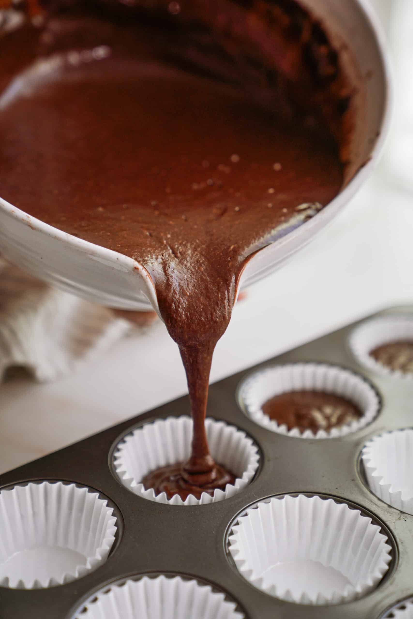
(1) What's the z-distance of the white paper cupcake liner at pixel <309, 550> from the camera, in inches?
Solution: 18.0
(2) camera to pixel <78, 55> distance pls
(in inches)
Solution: 20.6
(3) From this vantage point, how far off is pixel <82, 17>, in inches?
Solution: 20.6
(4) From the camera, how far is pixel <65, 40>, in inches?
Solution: 20.6
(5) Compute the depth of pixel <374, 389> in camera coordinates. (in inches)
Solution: 20.6
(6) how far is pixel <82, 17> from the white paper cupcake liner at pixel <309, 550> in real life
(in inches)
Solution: 10.8
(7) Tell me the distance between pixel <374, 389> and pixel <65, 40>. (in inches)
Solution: 8.9
